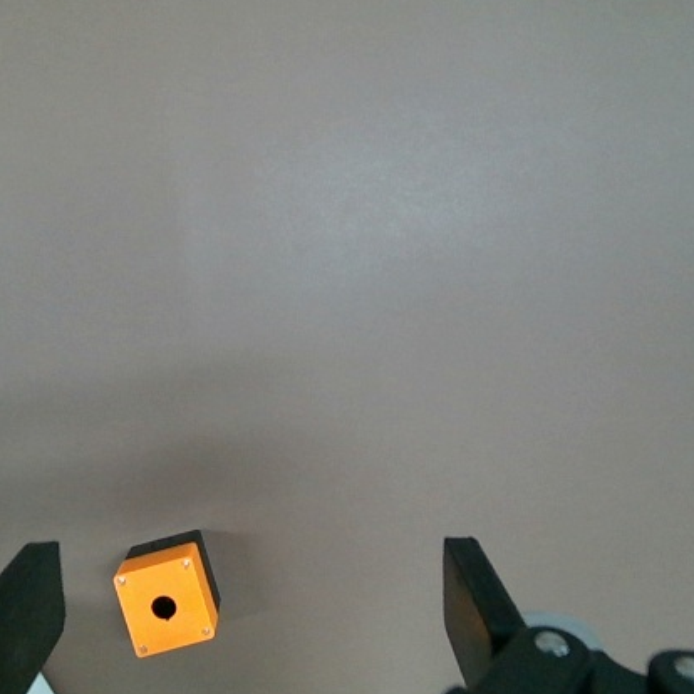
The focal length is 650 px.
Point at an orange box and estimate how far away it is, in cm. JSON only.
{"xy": [166, 590], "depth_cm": 56.3}
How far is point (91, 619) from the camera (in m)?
0.628
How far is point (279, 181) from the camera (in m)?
0.602
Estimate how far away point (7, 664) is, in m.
0.123
